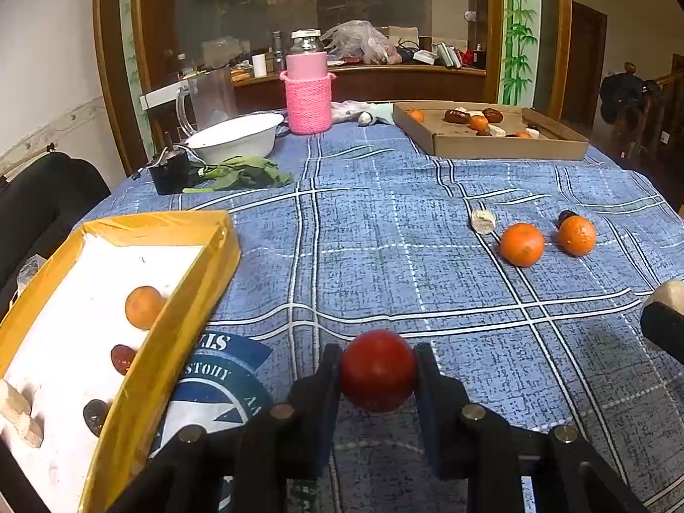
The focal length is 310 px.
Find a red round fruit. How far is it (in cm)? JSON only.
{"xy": [377, 369], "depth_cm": 10.0}
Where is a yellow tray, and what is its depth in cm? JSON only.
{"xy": [177, 319], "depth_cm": 15.4}
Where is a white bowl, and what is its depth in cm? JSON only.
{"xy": [233, 140], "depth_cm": 33.6}
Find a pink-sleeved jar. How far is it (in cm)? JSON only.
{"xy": [307, 92], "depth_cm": 43.3}
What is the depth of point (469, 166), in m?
0.330
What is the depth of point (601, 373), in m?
0.149
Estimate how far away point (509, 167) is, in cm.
33.0
